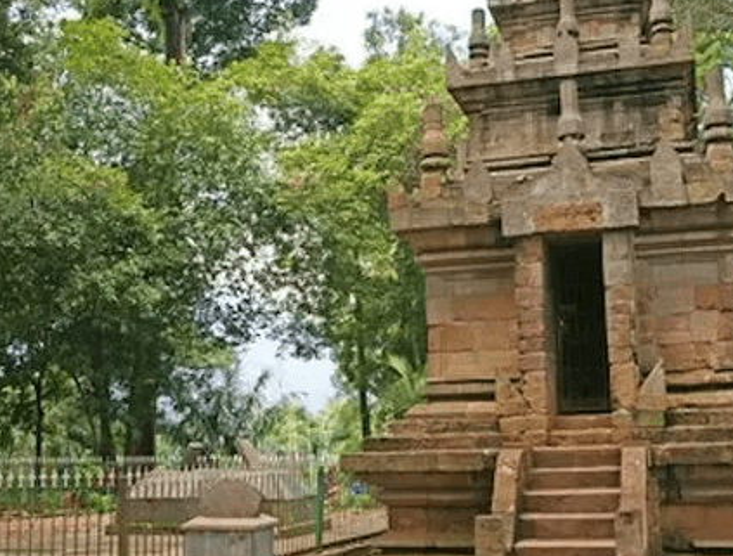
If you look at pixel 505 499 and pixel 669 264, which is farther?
pixel 669 264

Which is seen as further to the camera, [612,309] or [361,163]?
[361,163]

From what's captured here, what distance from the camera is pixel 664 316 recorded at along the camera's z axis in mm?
10989

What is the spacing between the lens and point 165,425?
2504 centimetres

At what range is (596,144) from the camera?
39.4 feet

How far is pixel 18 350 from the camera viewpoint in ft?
69.2

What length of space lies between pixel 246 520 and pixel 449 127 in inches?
585

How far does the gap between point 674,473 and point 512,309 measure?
8.60 ft

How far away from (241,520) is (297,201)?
13443 millimetres

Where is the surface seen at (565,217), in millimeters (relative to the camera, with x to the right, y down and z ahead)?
(2041, -621, 10517)

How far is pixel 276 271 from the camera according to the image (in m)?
23.5

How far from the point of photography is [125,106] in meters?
21.3

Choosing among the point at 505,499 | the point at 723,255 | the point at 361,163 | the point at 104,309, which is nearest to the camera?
the point at 505,499

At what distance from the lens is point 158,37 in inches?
1177

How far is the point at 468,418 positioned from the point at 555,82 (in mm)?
4147

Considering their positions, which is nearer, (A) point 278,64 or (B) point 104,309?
(B) point 104,309

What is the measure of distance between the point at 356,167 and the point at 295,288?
3129 mm

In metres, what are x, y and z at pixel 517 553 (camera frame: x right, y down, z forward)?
(1.30, 2.38, 8.87)

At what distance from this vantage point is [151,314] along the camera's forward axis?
20.1m

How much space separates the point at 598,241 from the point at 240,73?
1474cm

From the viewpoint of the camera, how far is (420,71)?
78.5ft

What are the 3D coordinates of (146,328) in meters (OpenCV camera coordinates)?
(-4.37, 1.00, 20.78)

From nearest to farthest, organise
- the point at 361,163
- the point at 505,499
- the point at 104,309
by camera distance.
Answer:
the point at 505,499 < the point at 104,309 < the point at 361,163
